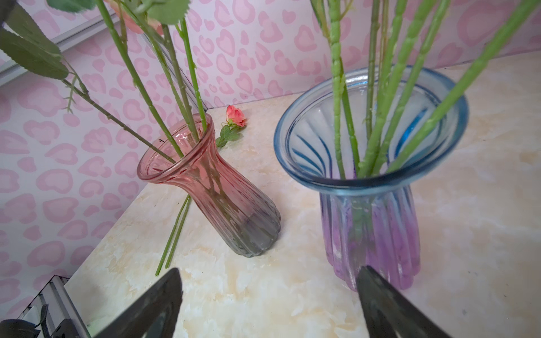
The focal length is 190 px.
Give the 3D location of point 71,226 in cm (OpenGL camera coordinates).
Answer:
(-60.3, -16.2, -57.5)

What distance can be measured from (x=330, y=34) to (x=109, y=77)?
797 millimetres

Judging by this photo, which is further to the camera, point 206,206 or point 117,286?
point 117,286

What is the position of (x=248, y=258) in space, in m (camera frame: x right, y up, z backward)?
(-0.035, -0.144, -0.330)

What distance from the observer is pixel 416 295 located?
0.215 m

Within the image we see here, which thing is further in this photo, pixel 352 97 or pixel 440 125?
pixel 352 97

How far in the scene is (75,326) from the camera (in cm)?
39.7

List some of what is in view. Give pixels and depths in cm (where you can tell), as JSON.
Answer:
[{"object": "pink vase", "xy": [205, 181], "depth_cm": 21.9}, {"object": "blue-rimmed purple vase", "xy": [372, 175]}, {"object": "small pink bud", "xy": [235, 115], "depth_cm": 60.2}]

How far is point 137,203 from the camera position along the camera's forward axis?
60.7 centimetres

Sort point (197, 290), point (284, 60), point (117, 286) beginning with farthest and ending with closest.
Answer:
point (284, 60) > point (117, 286) > point (197, 290)

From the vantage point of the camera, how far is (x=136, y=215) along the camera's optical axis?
56.4 cm

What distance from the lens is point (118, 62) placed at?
64.7 centimetres

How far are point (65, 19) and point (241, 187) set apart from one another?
0.735 meters

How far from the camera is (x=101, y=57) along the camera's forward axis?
0.609 metres

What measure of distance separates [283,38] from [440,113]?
1.816 ft

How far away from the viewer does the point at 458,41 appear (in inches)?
15.71

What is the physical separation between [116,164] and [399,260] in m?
0.817

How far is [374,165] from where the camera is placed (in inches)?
5.64
